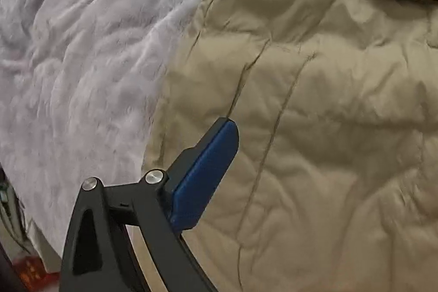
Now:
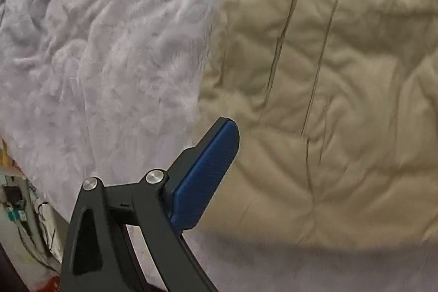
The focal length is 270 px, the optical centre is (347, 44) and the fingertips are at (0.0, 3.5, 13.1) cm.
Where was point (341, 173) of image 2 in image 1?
[272, 286]
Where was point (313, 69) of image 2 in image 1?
[253, 172]
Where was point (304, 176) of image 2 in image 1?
[236, 276]
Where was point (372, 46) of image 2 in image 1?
[328, 156]
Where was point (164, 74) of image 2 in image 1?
[120, 125]
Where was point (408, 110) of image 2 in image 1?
[358, 238]
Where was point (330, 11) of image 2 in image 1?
[280, 105]
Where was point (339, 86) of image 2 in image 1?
[280, 198]
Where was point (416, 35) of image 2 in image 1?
[385, 149]
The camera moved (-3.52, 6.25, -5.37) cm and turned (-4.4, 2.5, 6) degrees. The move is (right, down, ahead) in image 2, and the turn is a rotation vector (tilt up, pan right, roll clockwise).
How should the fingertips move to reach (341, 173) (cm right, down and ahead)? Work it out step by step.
Match in image 1: (272, 286)
Lens distortion: too large to triangulate
Depth ≈ 18.7 cm
Right of the camera ≈ -0.5 cm
Down from the camera ≈ 9.8 cm
From the fingertips = (right, down, depth) − fingertips = (-0.5, 9.8, 18.7) − (0.0, 3.5, 13.1) = (-0.5, 6.3, 5.6) cm
Between the fingers? no
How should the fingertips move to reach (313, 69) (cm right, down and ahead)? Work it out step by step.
Match in image 1: (253, 172)
Lens distortion: too large to triangulate
Depth ≈ 21.8 cm
Right of the camera = (x − centre x) × depth ÷ focal length = (313 − 347) × 21.8 ÷ 270 = -2.7 cm
Down from the camera = (y − centre y) × depth ÷ focal length = (69 − 44) × 21.8 ÷ 270 = 2.0 cm
From the fingertips = (right, down, depth) − fingertips = (-2.7, 2.0, 21.8) − (0.0, 3.5, 13.1) = (-2.7, -1.5, 8.7) cm
Between the fingers? no
